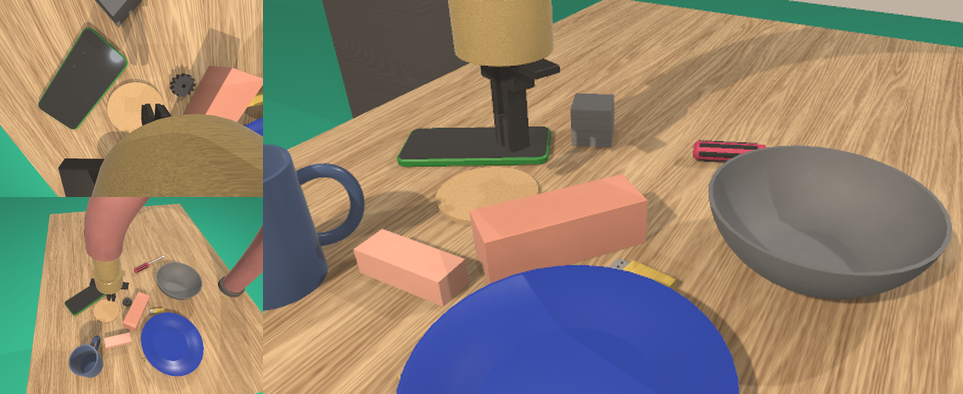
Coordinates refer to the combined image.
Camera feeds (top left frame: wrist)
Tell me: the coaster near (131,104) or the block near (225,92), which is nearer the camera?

block

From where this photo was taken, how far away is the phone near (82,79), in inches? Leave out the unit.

6.3

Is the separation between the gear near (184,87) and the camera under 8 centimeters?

Nope

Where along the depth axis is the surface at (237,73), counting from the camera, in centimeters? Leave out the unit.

12.3

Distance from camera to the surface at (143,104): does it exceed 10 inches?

Nope

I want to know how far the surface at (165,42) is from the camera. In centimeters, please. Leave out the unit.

15.1

